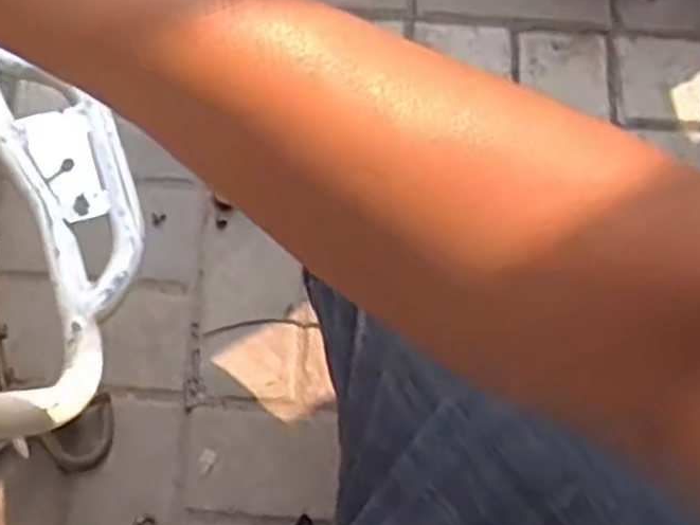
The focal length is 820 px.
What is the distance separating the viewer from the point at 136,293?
2.427ft

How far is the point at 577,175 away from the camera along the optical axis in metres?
0.23

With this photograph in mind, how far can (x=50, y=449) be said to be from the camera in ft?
2.26

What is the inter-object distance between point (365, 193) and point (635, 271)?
0.08 meters

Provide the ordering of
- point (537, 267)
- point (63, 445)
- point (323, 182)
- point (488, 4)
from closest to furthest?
point (323, 182)
point (537, 267)
point (63, 445)
point (488, 4)

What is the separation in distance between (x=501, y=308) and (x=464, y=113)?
0.06 meters

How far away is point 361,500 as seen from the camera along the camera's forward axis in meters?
0.47

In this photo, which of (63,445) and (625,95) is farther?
(625,95)

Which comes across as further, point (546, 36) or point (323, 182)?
point (546, 36)

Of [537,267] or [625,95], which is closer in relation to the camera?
[537,267]

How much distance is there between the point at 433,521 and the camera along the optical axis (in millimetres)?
427

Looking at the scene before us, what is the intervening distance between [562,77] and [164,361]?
47.2 centimetres

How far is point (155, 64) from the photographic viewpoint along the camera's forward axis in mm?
193

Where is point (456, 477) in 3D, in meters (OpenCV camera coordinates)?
(0.050, 0.107, 0.431)

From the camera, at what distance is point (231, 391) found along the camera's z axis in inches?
29.21

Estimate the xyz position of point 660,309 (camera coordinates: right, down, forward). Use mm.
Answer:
(84, 13, 250)

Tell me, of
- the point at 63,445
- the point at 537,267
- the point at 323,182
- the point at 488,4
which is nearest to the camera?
the point at 323,182

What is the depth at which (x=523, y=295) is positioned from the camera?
0.833ft

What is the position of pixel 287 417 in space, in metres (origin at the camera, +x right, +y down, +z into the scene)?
(-0.059, 0.138, 0.742)

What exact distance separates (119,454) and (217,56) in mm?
579

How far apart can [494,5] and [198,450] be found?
517 mm

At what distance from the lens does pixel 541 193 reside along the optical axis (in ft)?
0.77

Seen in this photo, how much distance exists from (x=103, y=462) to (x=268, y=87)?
0.58m
